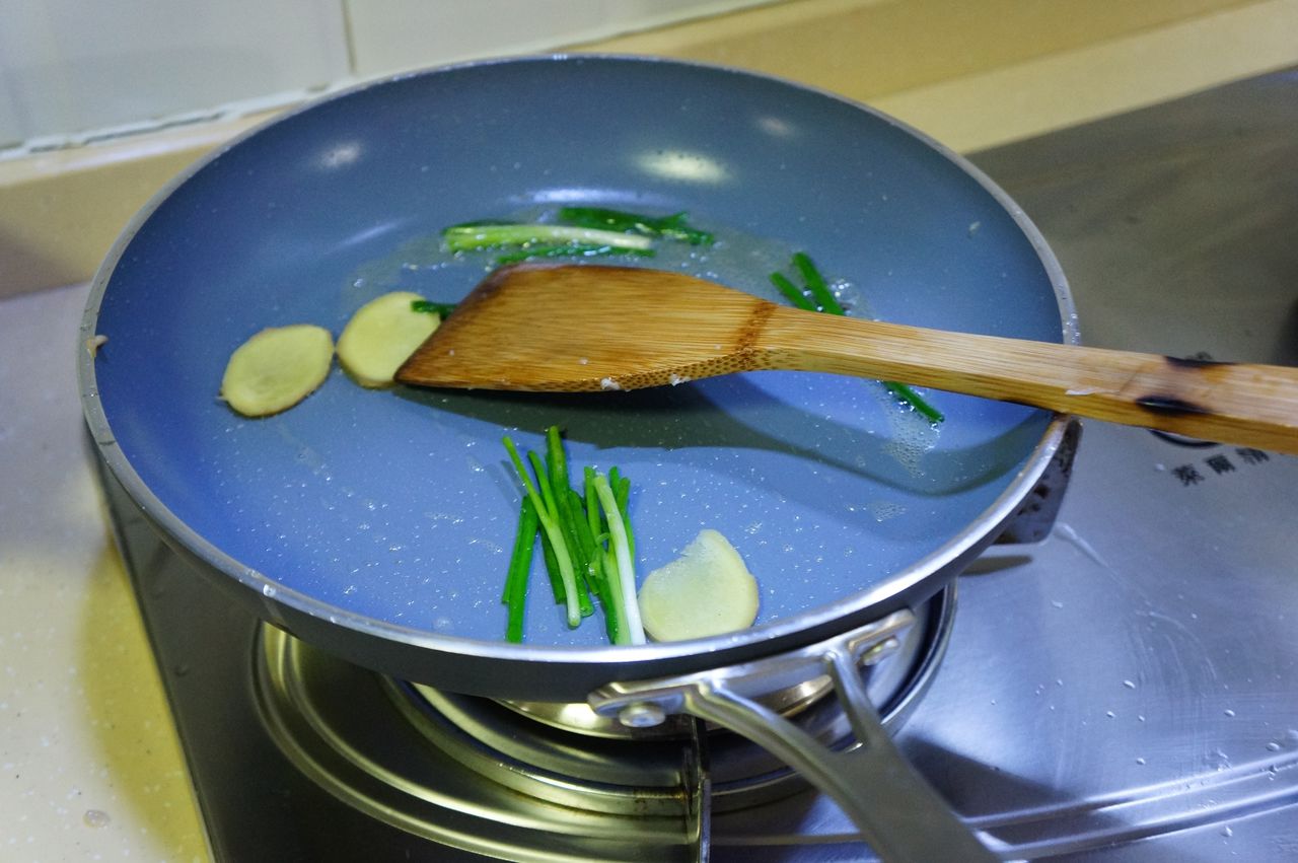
Q1. Give me the depth of the frying pan. Reply in plain English.
A1. Looking through the camera, the frying pan is about 51 cm away.

Q2. Give me the depth of the green onion at pixel (537,236). Reply in plain English.
A2. Looking through the camera, the green onion at pixel (537,236) is about 59 cm away.

Q3. Give me the depth of the ginger slice at pixel (700,592). Reply in plain English.
A3. Looking through the camera, the ginger slice at pixel (700,592) is about 47 cm away.

Q4. Give me the depth of point (338,55). Reply in plain English.
A4. Looking through the camera, point (338,55) is about 61 cm away.

Q5. Give me the depth of the stove burner. Reply in plain English.
A5. Looking through the camera, the stove burner is about 46 cm away.

Q6. Give me the depth of point (559,97). Reply in plain English.
A6. Looking through the camera, point (559,97) is about 60 cm away.

Q7. Let me know the depth of point (815,60). Reply in plain English.
A7. Seen from the camera, point (815,60) lies at a depth of 68 cm.

Q8. what is distance of point (1231,320) to the camera
Reply in plain English.
A8. Point (1231,320) is at a depth of 59 cm.

